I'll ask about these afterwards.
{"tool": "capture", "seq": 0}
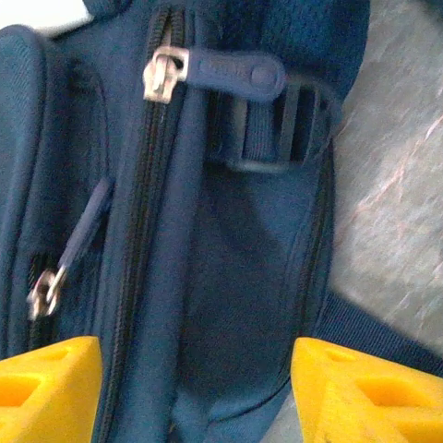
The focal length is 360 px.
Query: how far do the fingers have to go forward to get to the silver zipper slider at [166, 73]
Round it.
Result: 5 cm.
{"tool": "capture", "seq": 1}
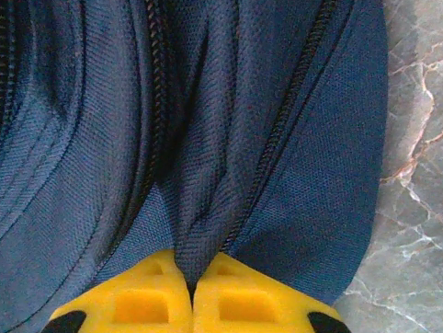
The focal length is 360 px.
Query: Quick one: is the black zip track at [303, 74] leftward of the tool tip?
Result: No.
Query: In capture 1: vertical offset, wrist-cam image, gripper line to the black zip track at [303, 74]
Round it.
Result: Up 4 cm.
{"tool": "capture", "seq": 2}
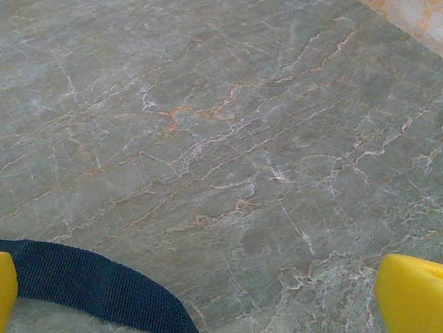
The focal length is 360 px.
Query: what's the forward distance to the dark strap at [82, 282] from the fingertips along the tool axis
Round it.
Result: 4 cm.
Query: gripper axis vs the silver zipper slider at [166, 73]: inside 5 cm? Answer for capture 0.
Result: No.
